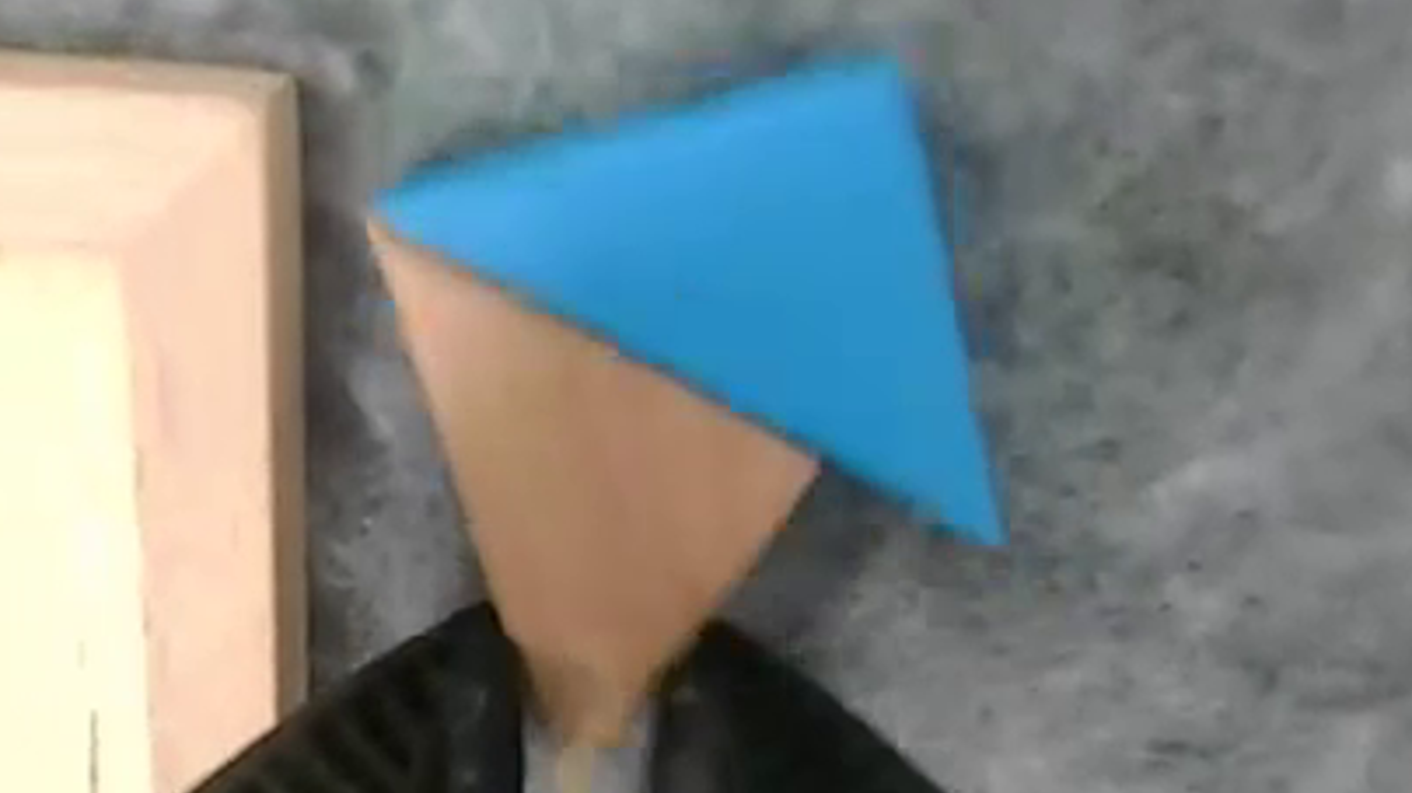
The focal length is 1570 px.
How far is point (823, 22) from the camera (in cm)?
10.4
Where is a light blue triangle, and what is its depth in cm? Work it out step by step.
Location: (746, 239)
Endpoints: (685, 378), (854, 60)
Size in pixels = √((854 − 685)² + (378 − 60)²) = 360 px
Physical size ≈ 2.3 cm
Distance = focal length × physical size / size in pixels = 1570 × 2.3 / 360 = 10.0 cm
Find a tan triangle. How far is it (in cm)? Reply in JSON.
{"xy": [623, 497], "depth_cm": 10.8}
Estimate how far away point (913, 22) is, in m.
0.10
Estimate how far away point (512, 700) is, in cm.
11.4
